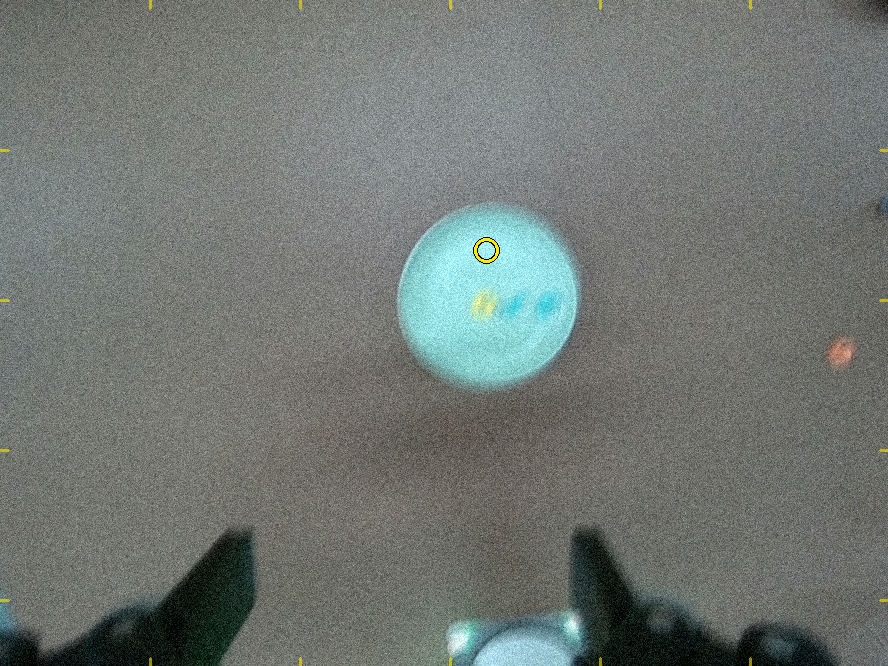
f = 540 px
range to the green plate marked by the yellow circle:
599 mm.
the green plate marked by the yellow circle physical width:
198 mm.
